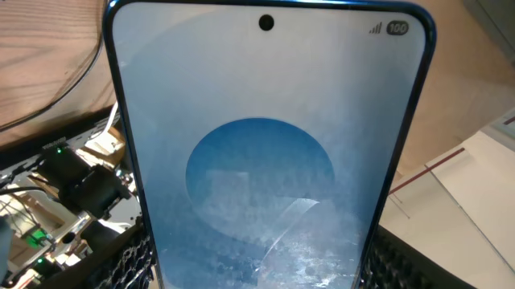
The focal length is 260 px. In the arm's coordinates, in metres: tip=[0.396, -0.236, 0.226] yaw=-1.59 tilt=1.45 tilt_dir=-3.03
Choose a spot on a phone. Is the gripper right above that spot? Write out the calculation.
Phone: pixel (269, 87)
Where the gripper would land: (256, 237)
Error right in the image ~ 0.043 m
Error up in the image ~ 0.012 m
Image right, in the arm's axes = (cos(yaw), sin(yaw)) = (cos(-1.59), sin(-1.59)) = (-0.019, -1.000)
Image up, in the arm's axes = (-sin(yaw), cos(yaw)) = (1.000, -0.019)
Move = error right * image right + error up * image up = 0.043 * (-0.019, -1.000) + 0.012 * (1.000, -0.019) = (0.011, -0.043) m
New position = tip + move = (0.396, -0.236) + (0.011, -0.043) = (0.407, -0.279) m
Length of the move = sqrt(0.011**2 + (-0.043)**2) = 0.044 m
Lined up (within 0.02 m)? 0.044 >= 0.02, so no
